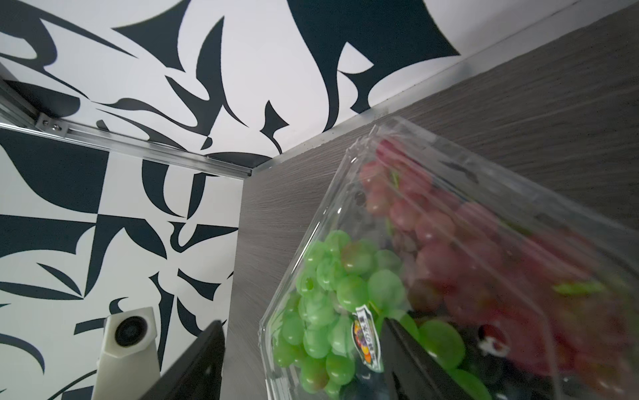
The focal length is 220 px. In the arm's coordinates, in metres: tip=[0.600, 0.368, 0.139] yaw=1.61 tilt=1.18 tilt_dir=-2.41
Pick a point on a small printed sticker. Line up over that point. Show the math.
Small printed sticker: at (366, 332)
Going straight down, the gripper lands at: (309, 329)
Gap right in the image ≈ 0.001 m
Gap up in the image ≈ -0.003 m
Image right, in the arm's axes = (cos(yaw), sin(yaw)) = (cos(1.61), sin(1.61)) = (-0.039, 0.999)
Image up, in the arm's axes = (-sin(yaw), cos(yaw)) = (-0.999, -0.039)
Move = gap right · image right + gap up · image up = 0.001 · (-0.039, 0.999) + (-0.003) · (-0.999, -0.039) = (0.003, 0.001) m
Target = tip + move = (0.600, 0.368) + (0.003, 0.001) = (0.603, 0.369) m
Distance to move = √(0.003² + 0.001²) = 0.003 m
Lined up to begin with (within 0.02 m)? 0.003 < 0.02, so yes
